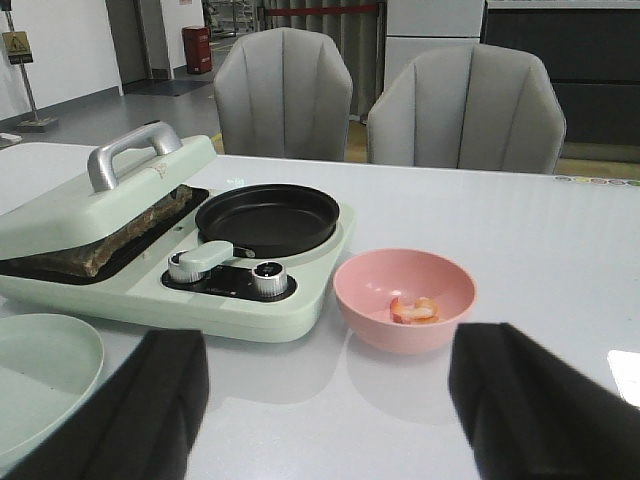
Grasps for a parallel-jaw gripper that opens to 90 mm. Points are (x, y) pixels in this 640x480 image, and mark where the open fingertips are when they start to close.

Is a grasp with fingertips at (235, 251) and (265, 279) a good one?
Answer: No

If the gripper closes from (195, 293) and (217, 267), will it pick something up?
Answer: No

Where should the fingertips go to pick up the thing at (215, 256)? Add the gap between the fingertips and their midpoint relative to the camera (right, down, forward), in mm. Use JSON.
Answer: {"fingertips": [[175, 298], [245, 260]], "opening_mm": 83, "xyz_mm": [-97, 46, 456]}

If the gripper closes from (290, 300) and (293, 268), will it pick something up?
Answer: No

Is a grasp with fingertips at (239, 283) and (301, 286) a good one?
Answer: Yes

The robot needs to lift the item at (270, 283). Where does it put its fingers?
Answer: [[241, 286], [298, 281]]

